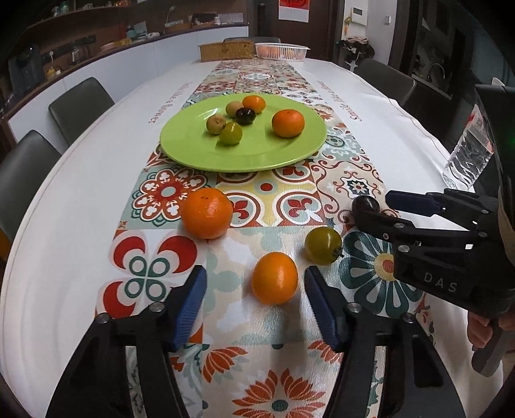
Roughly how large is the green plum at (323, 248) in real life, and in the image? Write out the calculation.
True size ≈ 2.7 cm
Edge pixels: (323, 226), (323, 265)
Size in pixels = 265 − 226 = 39 px
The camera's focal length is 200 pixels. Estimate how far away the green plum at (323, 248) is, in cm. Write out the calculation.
Distance = focal length × true size / size in pixels = 200 × 2.7 / 39 = 13.8 cm
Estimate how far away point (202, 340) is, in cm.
11.0
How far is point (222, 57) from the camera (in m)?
0.694
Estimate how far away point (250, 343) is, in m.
0.110
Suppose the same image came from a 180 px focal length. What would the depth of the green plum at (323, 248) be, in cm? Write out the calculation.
Distance = focal length × true size / size in pixels = 180 × 2.7 / 39 = 12.5 cm
